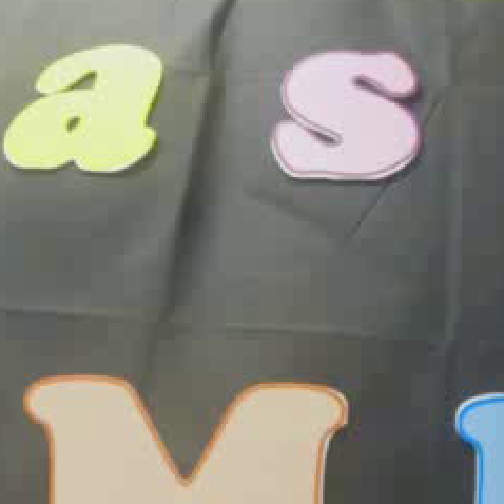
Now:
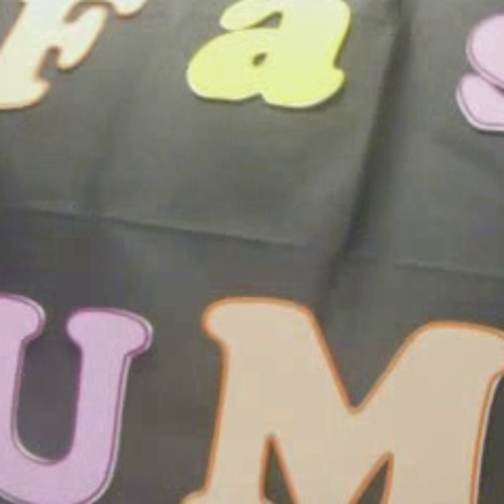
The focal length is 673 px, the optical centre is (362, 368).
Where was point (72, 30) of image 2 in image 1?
out of view
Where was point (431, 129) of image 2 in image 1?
[247, 183]
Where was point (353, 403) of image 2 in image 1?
[183, 475]
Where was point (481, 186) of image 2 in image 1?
[301, 237]
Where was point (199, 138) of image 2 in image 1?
[15, 211]
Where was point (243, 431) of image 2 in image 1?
out of view
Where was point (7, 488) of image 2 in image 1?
out of view
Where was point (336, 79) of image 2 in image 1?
[148, 138]
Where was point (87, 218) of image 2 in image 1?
out of view
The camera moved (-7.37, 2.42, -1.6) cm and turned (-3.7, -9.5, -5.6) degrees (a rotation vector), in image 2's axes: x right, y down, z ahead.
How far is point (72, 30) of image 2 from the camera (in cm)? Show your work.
Match in image 1: out of view, so can't triangulate
Depth by eye ≈ 83.7 cm
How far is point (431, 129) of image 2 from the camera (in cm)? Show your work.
Match in image 1: (247, 183)
Lens distortion: too large to triangulate
Depth by eye ≈ 80.0 cm
